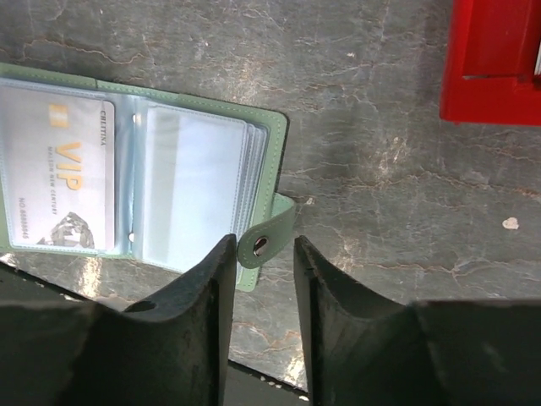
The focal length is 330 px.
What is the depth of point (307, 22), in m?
0.15
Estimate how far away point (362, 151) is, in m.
0.16
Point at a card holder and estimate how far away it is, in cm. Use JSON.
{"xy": [196, 160], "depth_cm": 17.4}
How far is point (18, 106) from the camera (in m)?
0.17
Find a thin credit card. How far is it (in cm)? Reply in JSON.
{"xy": [57, 137], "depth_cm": 17.2}
